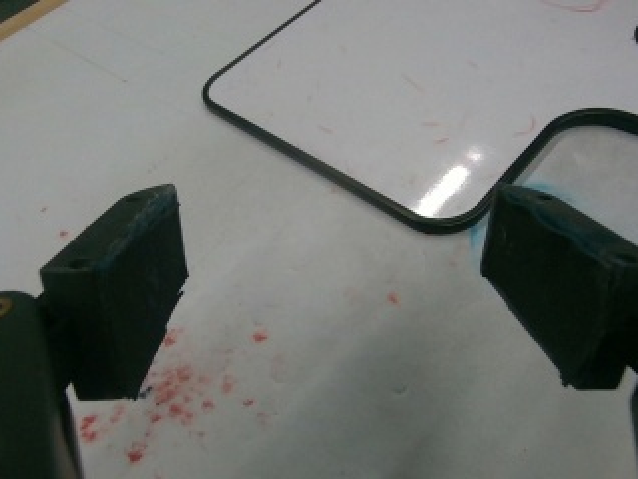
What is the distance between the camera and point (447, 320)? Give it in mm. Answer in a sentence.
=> Seen from the camera, point (447, 320) lies at a depth of 135 millimetres.
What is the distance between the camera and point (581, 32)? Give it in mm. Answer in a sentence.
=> Seen from the camera, point (581, 32) lies at a depth of 194 millimetres.
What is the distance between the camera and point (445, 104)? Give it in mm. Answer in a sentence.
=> Seen from the camera, point (445, 104) lies at a depth of 185 millimetres.
